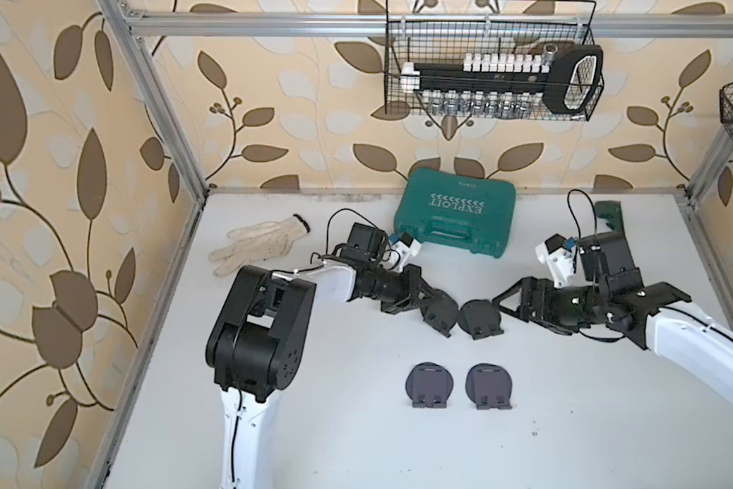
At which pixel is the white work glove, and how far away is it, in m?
(258, 241), 1.129 m
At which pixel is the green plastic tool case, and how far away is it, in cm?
(452, 209), 113.2 cm
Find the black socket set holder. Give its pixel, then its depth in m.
(570, 78), 0.850 m
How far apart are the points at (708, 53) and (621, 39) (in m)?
0.180
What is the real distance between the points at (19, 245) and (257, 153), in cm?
54.5
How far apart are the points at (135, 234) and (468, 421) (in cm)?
72.0
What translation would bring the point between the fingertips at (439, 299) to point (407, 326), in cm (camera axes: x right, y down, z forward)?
-6.0, 4.8, -1.7
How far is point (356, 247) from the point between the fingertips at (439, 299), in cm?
21.4
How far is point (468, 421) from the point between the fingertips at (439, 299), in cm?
22.5
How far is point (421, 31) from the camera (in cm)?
92.6
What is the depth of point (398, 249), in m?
0.972
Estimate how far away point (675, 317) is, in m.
0.594
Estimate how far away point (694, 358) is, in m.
0.560
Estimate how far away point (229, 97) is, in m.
1.074
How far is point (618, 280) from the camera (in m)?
0.685
